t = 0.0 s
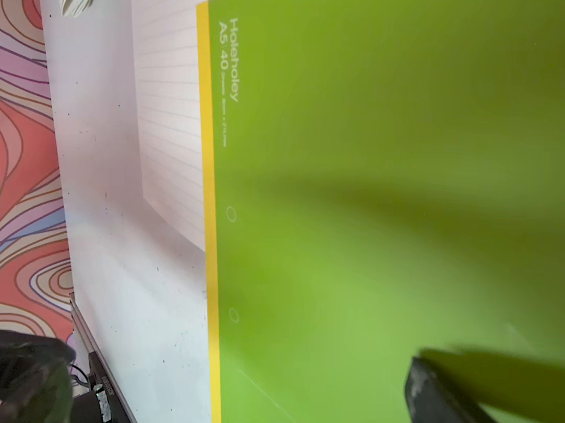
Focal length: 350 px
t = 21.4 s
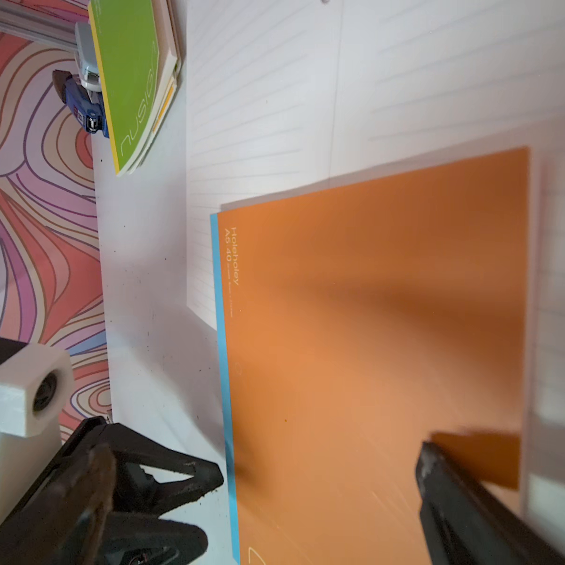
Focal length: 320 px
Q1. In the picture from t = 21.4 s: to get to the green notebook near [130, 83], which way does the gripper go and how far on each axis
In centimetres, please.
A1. left 13, up 11, forward 28

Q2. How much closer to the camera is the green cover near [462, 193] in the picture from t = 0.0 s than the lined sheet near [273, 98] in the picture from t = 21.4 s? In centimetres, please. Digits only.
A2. 7

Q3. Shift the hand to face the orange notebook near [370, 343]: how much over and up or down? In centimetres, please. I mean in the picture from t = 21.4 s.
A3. right 3, up 2

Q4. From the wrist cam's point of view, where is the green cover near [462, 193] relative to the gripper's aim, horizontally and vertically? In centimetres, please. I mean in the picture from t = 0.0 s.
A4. right 5, up 5

